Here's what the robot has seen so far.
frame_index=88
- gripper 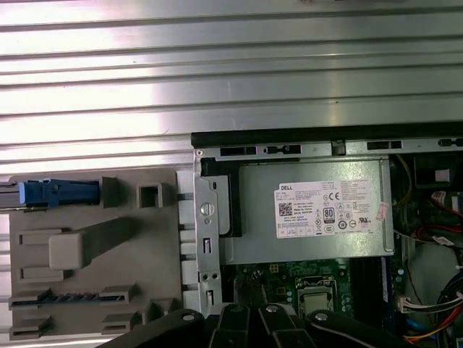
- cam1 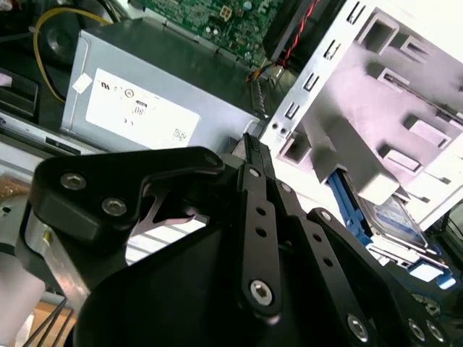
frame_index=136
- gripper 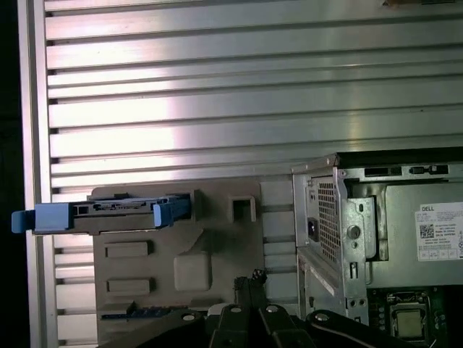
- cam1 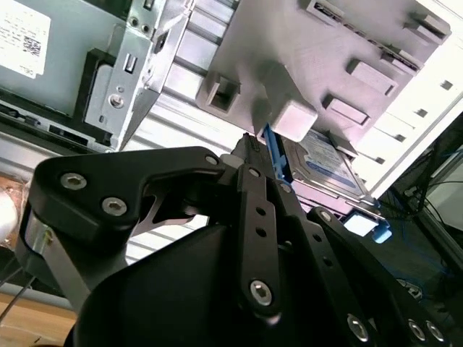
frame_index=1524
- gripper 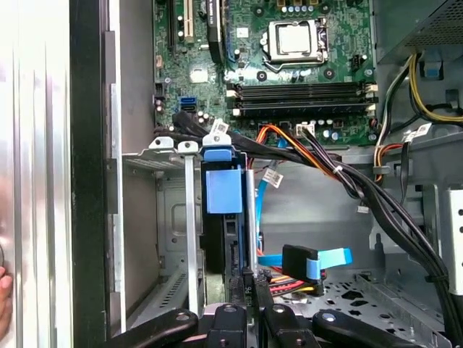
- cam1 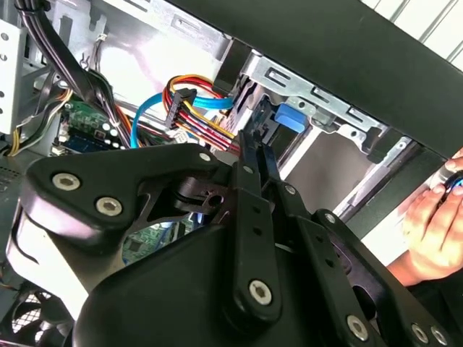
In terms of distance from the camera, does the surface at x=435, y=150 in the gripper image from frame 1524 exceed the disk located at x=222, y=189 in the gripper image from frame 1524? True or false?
true
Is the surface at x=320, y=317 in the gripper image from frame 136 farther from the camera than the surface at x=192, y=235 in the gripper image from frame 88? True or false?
false
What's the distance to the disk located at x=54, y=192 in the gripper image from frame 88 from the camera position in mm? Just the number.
248
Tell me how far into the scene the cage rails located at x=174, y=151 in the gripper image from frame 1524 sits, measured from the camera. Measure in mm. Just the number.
183
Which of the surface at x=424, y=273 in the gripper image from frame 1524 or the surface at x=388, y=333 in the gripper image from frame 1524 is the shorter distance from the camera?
surface at x=388, y=333 in the gripper image from frame 1524
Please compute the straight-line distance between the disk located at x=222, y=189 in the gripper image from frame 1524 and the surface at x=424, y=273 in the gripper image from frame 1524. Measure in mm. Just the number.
205
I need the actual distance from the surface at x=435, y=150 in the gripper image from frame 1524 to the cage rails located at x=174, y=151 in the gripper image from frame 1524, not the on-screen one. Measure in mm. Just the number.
200
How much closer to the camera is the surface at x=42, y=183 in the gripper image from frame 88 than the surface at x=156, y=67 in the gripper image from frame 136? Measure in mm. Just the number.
145
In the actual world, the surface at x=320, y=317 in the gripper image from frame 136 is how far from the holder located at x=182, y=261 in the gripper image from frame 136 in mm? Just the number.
137
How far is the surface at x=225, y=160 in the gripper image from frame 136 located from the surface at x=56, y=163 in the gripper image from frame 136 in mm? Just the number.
227
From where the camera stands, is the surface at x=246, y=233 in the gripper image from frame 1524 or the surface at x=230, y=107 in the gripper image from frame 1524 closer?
surface at x=246, y=233 in the gripper image from frame 1524
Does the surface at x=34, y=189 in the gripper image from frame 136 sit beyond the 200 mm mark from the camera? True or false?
true
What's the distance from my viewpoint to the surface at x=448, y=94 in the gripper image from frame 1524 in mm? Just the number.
321
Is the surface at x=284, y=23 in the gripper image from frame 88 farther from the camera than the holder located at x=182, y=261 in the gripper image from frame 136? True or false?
true
